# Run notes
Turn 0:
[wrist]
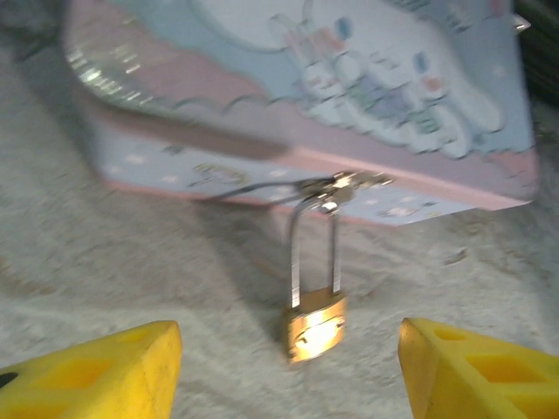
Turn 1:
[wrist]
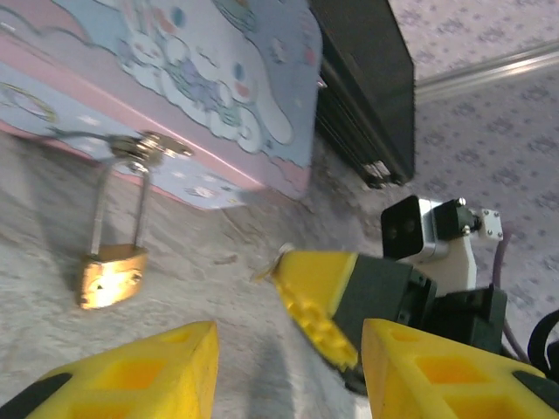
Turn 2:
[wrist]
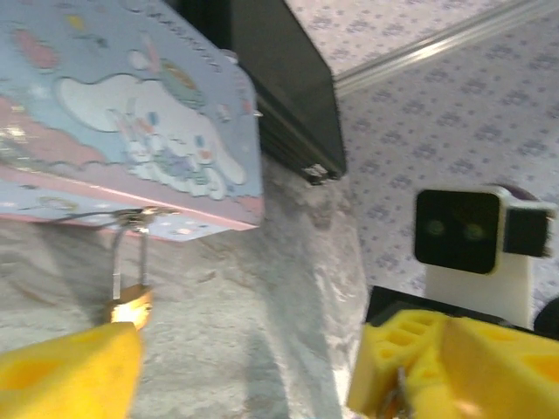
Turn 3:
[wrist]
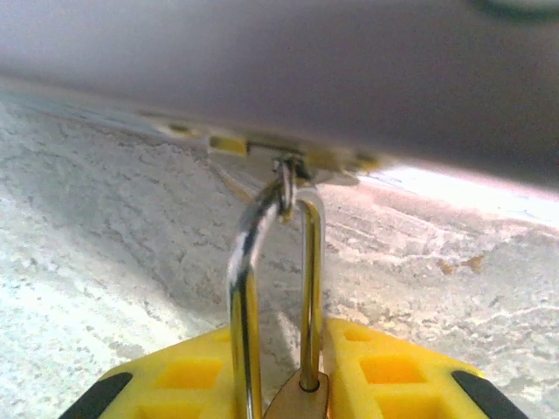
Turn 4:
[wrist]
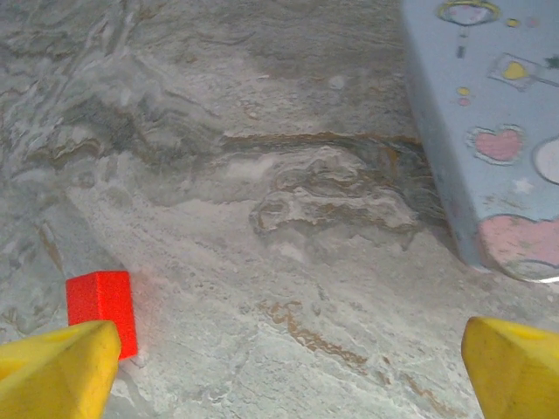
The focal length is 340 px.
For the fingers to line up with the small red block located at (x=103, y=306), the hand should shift 122 millimeters to the left.
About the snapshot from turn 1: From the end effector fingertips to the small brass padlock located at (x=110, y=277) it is 102 millimeters.
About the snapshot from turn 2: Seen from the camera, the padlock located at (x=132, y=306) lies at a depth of 203 millimeters.
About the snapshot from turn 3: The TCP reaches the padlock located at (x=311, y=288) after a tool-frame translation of 6 millimeters to the right, 13 millimeters up and 5 millimeters forward.
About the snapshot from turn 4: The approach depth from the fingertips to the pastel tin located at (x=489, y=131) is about 56 millimeters.
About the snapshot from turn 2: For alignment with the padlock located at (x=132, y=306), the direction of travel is left.
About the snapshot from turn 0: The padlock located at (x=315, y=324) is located 53 millimeters from the end effector's fingertips.
